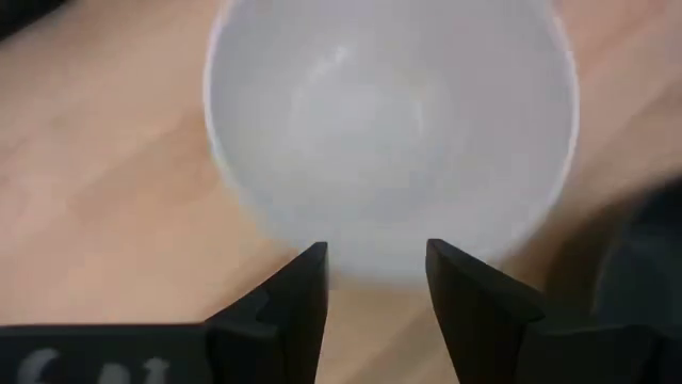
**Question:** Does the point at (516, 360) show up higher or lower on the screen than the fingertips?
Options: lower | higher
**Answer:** lower

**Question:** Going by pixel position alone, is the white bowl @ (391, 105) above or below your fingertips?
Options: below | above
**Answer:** above

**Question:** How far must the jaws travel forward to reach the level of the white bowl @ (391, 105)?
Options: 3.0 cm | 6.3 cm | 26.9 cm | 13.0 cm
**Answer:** 13.0 cm

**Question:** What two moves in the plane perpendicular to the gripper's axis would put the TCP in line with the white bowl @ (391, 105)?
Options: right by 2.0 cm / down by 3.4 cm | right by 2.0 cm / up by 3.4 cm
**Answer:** right by 2.0 cm / up by 3.4 cm

